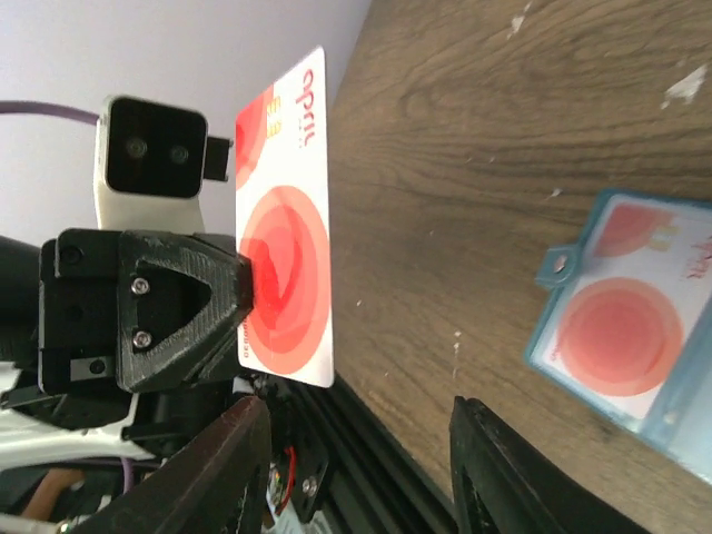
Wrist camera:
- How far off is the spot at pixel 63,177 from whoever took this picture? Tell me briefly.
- Relative to the camera, the spot at pixel 63,177 sits at a depth of 22.6 in.
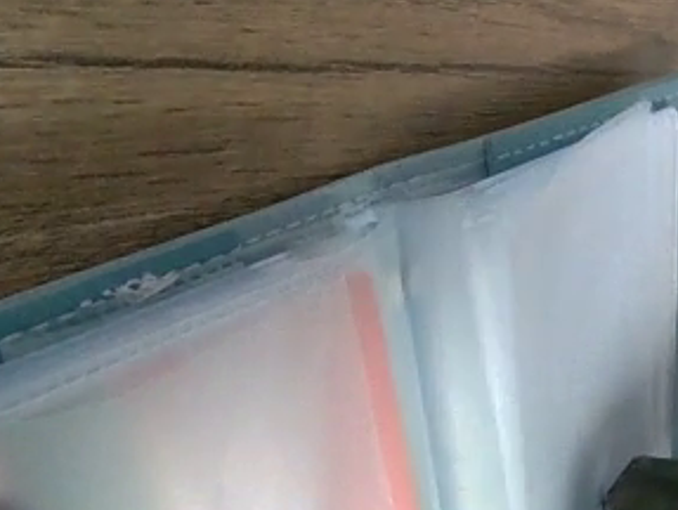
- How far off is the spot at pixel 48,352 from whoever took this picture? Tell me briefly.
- Relative to the camera, the spot at pixel 48,352 sits at a depth of 4.0 in.
